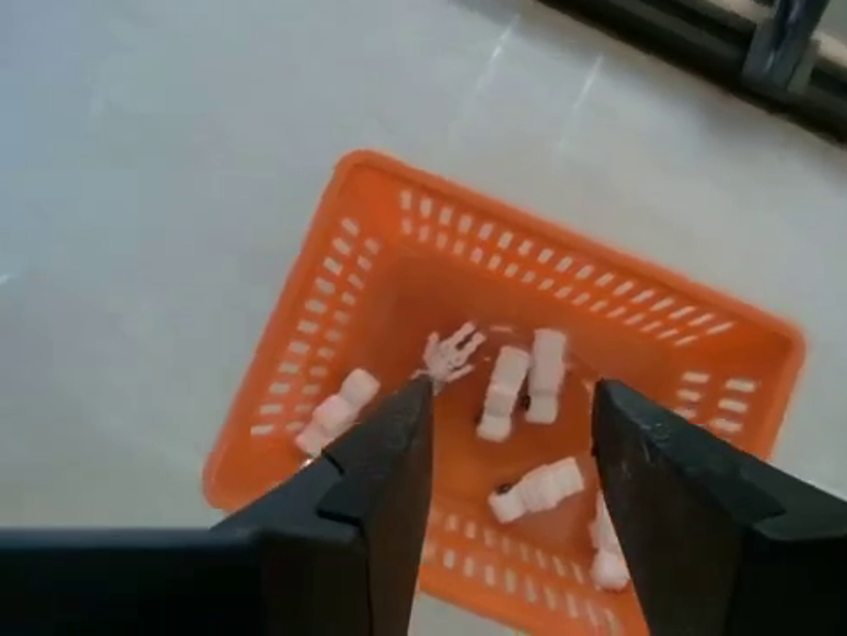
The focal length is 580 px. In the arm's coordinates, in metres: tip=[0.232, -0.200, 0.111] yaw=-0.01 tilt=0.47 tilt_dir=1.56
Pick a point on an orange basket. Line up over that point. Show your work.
Orange basket: at (427, 257)
Going straight down, the gripper lands at: (502, 396)
Offset right in the image ≈ -0.029 m
Offset up in the image ≈ 0.053 m
Image right, in the arm's axes = (cos(yaw), sin(yaw)) = (cos(-0.01), sin(-0.01)) = (1.000, -0.010)
Image up, in the arm's axes = (-sin(yaw), cos(yaw)) = (0.010, 1.000)
Move = offset right × image right + offset up × image up = -0.029 × (1.000, -0.010) + 0.053 × (0.010, 1.000) = (-0.028, 0.053) m
New position = tip + move = (0.232, -0.200) + (-0.028, 0.053) = (0.204, -0.147) m
Length of the move = √((-0.028)² + 0.053²) = 0.060 m
Already lined up (within 0.02 m)? 0.060 ≥ 0.02, so no
